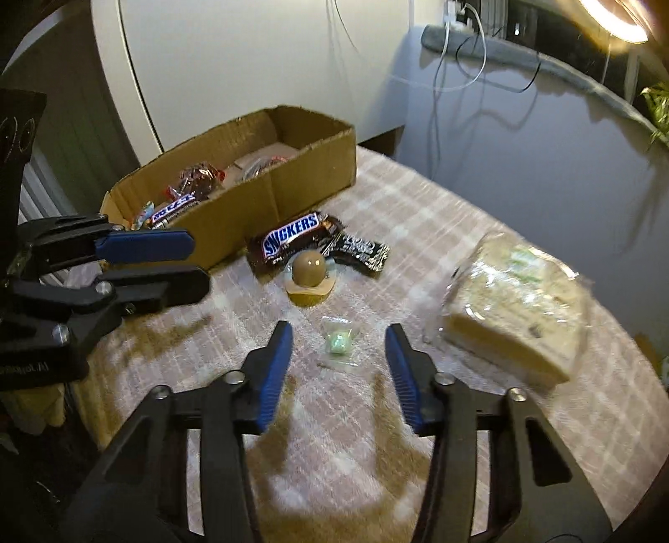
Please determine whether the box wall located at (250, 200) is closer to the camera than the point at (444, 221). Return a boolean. True
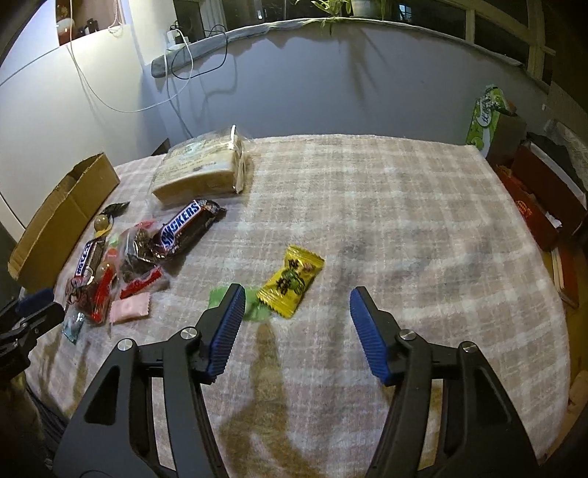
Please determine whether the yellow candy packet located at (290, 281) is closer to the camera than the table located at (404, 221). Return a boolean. True
